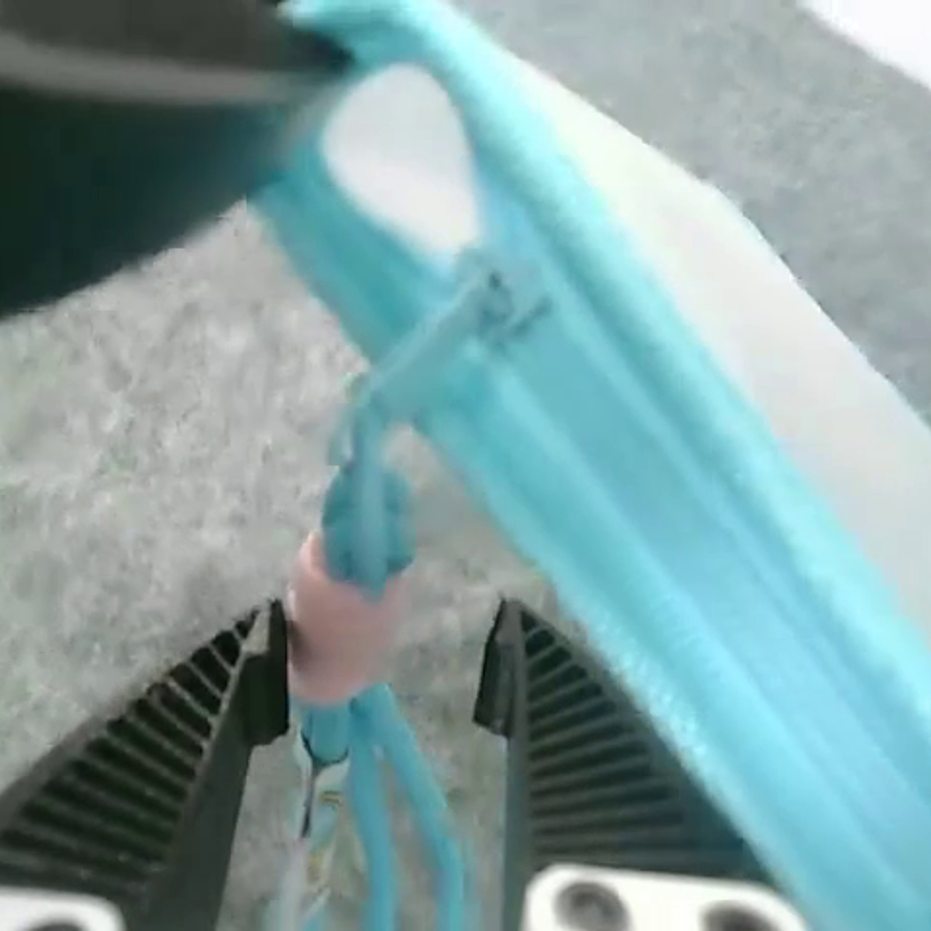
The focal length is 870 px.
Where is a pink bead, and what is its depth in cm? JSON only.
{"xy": [342, 641], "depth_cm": 12.4}
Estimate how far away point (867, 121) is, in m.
0.35
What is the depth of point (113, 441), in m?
0.23
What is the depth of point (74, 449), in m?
0.23
